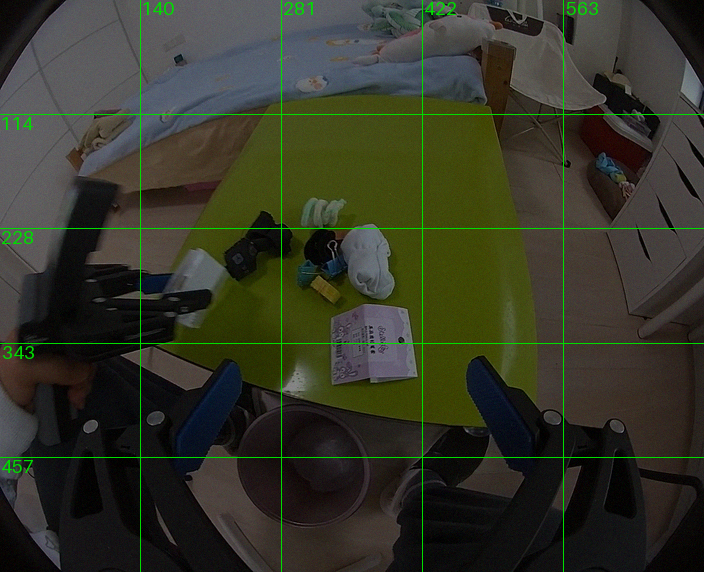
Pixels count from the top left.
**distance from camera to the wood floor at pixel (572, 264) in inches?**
25.5

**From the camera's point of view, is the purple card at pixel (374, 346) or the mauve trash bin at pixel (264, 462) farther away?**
mauve trash bin

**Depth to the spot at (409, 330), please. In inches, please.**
9.2

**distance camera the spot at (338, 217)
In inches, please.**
12.4

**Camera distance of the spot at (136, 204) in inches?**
44.5

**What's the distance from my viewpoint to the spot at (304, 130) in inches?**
17.1

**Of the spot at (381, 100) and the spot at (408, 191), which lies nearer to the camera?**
spot at (408, 191)

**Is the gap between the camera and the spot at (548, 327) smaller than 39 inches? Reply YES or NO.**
YES

